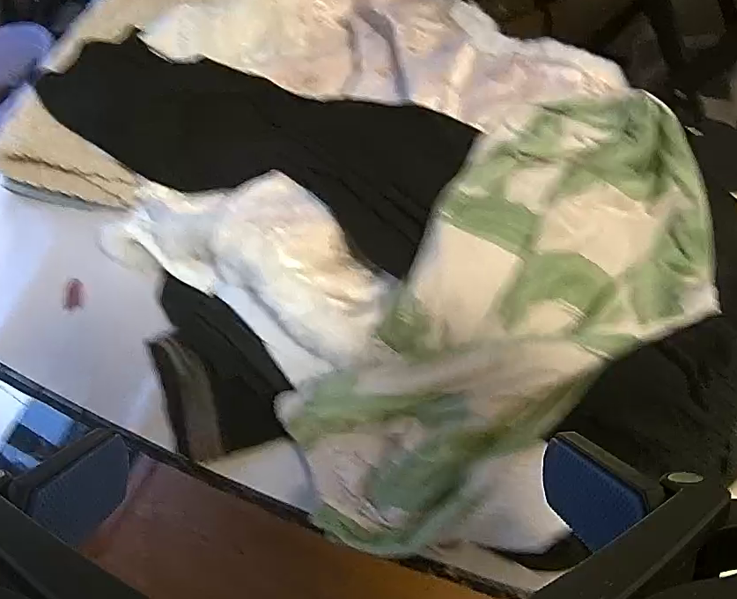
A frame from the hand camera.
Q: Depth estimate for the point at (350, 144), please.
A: 56.7 centimeters.
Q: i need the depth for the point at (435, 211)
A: 49.7 centimeters.
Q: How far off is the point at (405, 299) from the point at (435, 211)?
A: 7.9 centimeters.
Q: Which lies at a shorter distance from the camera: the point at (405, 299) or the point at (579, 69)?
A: The point at (405, 299).
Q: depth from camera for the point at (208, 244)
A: 53.9 centimeters.
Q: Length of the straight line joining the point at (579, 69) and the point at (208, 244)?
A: 36.7 centimeters.
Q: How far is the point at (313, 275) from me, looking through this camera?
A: 50.9 centimeters.
